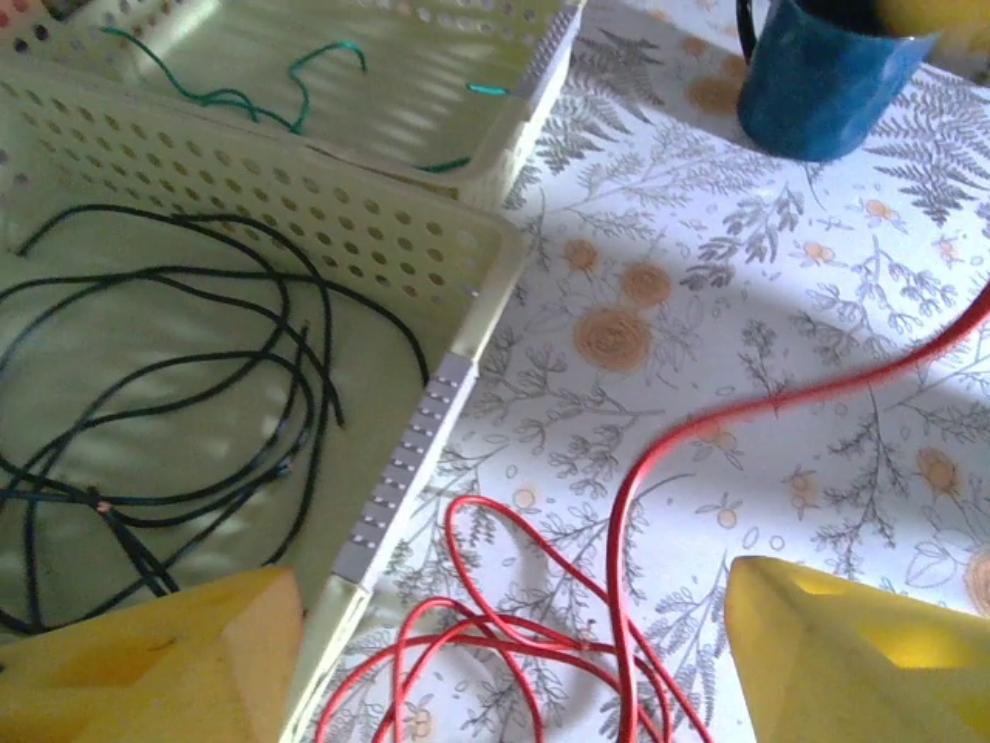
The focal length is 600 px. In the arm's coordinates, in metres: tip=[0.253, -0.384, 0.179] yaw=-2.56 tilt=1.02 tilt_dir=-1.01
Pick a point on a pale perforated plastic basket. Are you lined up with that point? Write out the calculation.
Pale perforated plastic basket: pixel (441, 262)
Spot straight below the gripper: (496, 686)
Gap right in the image ≈ -0.024 m
Gap up in the image ≈ 0.162 m
Image right, in the arm's axes = (cos(yaw), sin(yaw)) = (cos(-2.56), sin(-2.56)) = (-0.836, -0.549)
Image up, in the arm's axes = (-sin(yaw), cos(yaw)) = (0.549, -0.836)
Move = gap right × image right + gap up × image up = -0.024 × (-0.836, -0.549) + 0.162 × (0.549, -0.836) = (0.109, -0.122) m
Goal = tip + move = (0.253, -0.384) + (0.109, -0.122) = (0.362, -0.506) m
Length of the move = √(0.109² + (-0.122)²) = 0.164 m
Lined up (within 0.02 m)? 0.164 ≥ 0.02, so no
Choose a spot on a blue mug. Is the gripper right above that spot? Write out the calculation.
Blue mug: pixel (826, 68)
Spot straight below the gripper: (496, 686)
Gap right in the image ≈ 0.178 m
Gap up in the image ≈ 0.287 m
Image right, in the arm's axes = (cos(yaw), sin(yaw)) = (cos(-2.56), sin(-2.56)) = (-0.836, -0.549)
Image up, in the arm's axes = (-sin(yaw), cos(yaw)) = (0.549, -0.836)
Move = gap right × image right + gap up × image up = 0.178 × (-0.836, -0.549) + 0.287 × (0.549, -0.836) = (0.009, -0.338) m
Goal = tip + move = (0.253, -0.384) + (0.009, -0.338) = (0.262, -0.722) m
Length of the move = √(0.009² + (-0.338)²) = 0.338 m
Lined up (within 0.02 m)? 0.338 ≥ 0.02, so no
